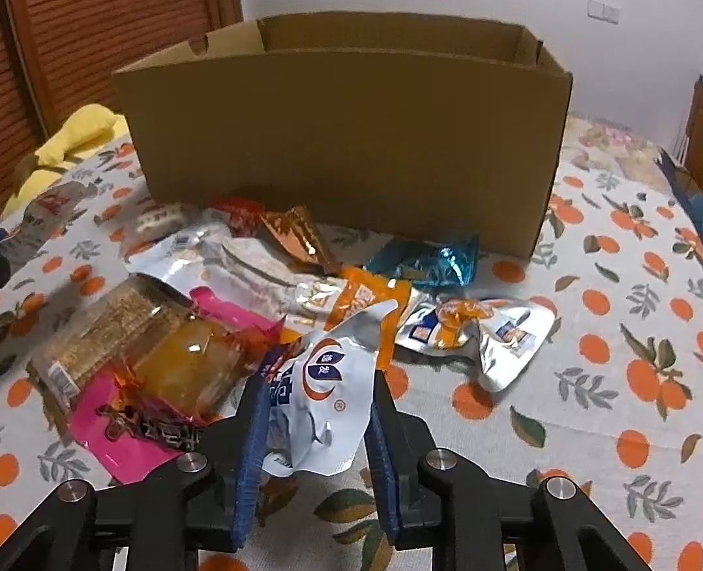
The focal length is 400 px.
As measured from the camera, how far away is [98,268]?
0.26m

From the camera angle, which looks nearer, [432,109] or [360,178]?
[432,109]

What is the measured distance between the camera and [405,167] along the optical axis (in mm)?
229

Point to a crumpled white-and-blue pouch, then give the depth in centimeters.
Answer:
(325, 399), 10.0 centimeters

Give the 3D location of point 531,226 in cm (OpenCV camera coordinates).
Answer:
(11.1, -3.6, 22.8)

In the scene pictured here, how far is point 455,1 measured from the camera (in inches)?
61.42

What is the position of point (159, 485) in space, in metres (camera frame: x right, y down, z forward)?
(-0.035, 0.038, 0.062)

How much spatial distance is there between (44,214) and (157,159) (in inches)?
5.27

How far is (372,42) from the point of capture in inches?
14.94

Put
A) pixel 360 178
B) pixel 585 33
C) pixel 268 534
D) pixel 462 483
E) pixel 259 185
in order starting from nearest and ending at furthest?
pixel 462 483 → pixel 268 534 → pixel 360 178 → pixel 259 185 → pixel 585 33

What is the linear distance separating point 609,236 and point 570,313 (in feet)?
0.34

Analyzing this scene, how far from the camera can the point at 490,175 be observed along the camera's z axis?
21.4cm

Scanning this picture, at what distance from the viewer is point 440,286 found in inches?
9.05

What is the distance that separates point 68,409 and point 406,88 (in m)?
0.24

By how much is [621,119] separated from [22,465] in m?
2.41

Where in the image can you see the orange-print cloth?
[651, 373]

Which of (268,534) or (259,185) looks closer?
(268,534)

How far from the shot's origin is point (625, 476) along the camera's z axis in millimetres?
139

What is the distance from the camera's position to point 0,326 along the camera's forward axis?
0.21 m
